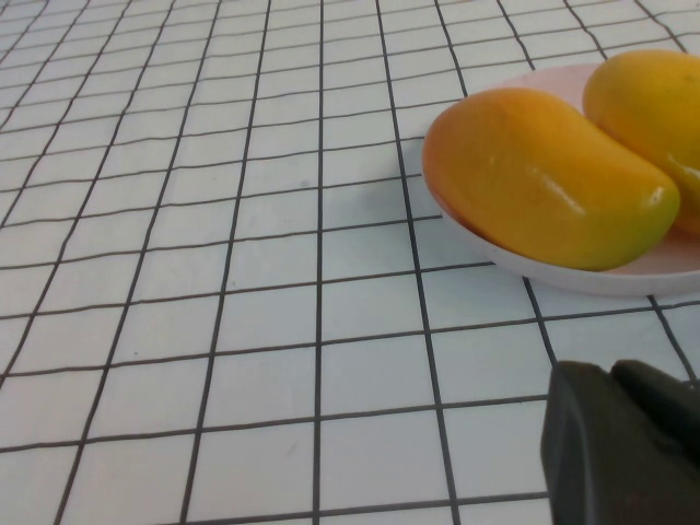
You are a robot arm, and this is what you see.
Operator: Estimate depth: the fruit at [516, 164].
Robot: 28.3 centimeters.
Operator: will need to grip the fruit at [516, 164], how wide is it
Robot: 6.6 centimeters.
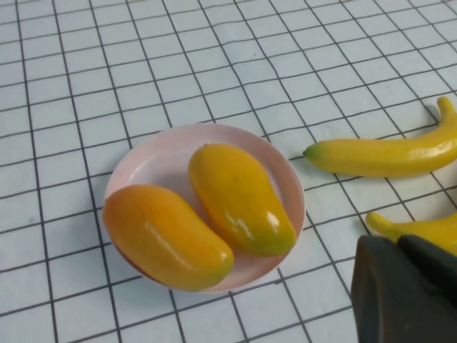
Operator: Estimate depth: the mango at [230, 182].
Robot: 36.4 centimeters.
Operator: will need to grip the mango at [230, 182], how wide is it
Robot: 6.2 centimeters.
